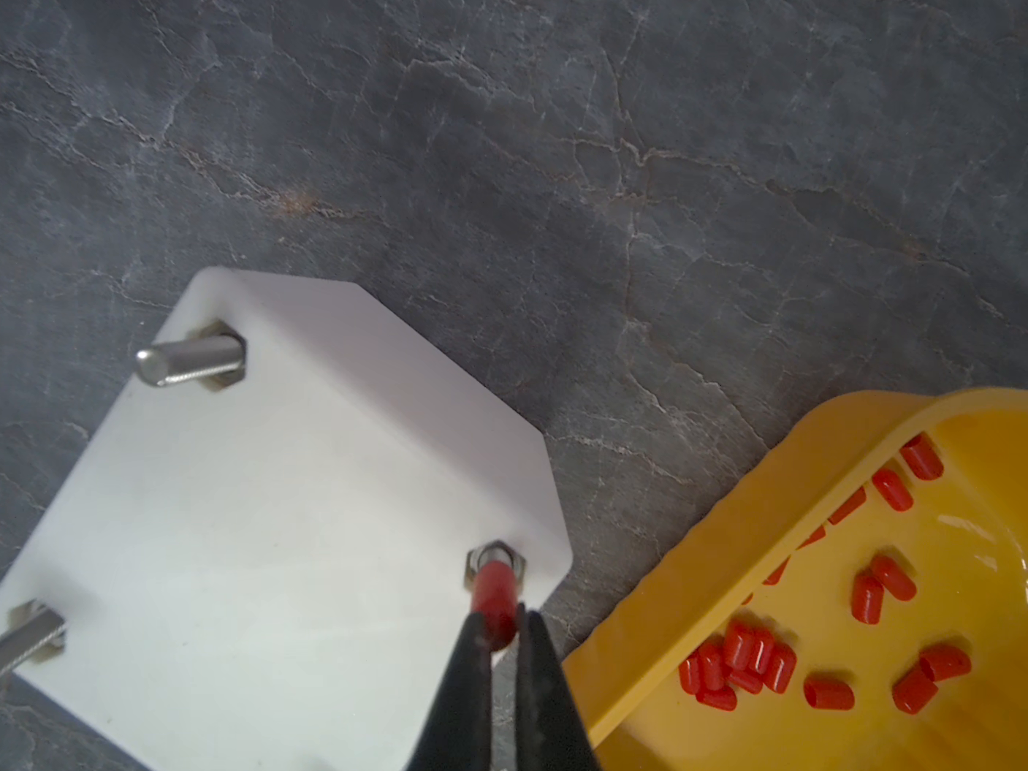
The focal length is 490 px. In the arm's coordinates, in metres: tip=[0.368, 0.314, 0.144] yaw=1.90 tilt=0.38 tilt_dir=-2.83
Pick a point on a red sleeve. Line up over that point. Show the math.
Red sleeve: pixel (490, 593)
Going straight down, the gripper lands at: (501, 588)
Error right in the image: about -0.003 m
Error up in the image: about 0.007 m
Image right, in the arm's axes = (cos(yaw), sin(yaw)) = (cos(1.90), sin(1.90)) = (-0.323, 0.946)
Image up, in the arm's axes = (-sin(yaw), cos(yaw)) = (-0.946, -0.323)
Move = error right * image right + error up * image up = -0.003 * (-0.323, 0.946) + 0.007 * (-0.946, -0.323) = (-0.006, -0.005) m
New position = tip + move = (0.368, 0.314) + (-0.006, -0.005) = (0.362, 0.309) m
Distance to move = sqrt((-0.006)^2 + (-0.005)^2) = 0.008 m
Lined up before the move (within 0.02 m)? 0.008 < 0.02, so yes
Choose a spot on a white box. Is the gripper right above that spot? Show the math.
White box: pixel (264, 547)
Going straight down, the gripper lands at: (501, 588)
Error right in the image: about -0.056 m
Error up in the image: about 0.009 m
Image right, in the arm's axes = (cos(yaw), sin(yaw)) = (cos(1.90), sin(1.90)) = (-0.323, 0.946)
Image up, in the arm's axes = (-sin(yaw), cos(yaw)) = (-0.946, -0.323)
Move = error right * image right + error up * image up = -0.056 * (-0.323, 0.946) + 0.009 * (-0.946, -0.323) = (0.010, -0.056) m
New position = tip + move = (0.368, 0.314) + (0.010, -0.056) = (0.378, 0.258) m
Distance to move = sqrt(0.010^2 + (-0.056)^2) = 0.057 m
Lined up (within 0.02 m)? 0.057 >= 0.02, so no
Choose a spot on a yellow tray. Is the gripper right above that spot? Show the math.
Yellow tray: pixel (741, 530)
Going straight down, the gripper lands at: (501, 588)
Error right in the image: about 0.093 m
Error up in the image: about -0.015 m, after correcting for the viewing angle (in raw pixels, the point is above the landing spot)
Image right, in the arm's axes = (cos(yaw), sin(yaw)) = (cos(1.90), sin(1.90)) = (-0.323, 0.946)
Image up, in the arm's axes = (-sin(yaw), cos(yaw)) = (-0.946, -0.323)
Move = error right * image right + error up * image up = 0.093 * (-0.323, 0.946) + (-0.015) * (-0.946, -0.323) = (-0.016, 0.093) m
New position = tip + move = (0.368, 0.314) + (-0.016, 0.093) = (0.352, 0.407) m
Distance to move = sqrt((-0.016)^2 + 0.093^2) = 0.094 m
Lined up (within 0.02 m)? 0.094 >= 0.02, so no
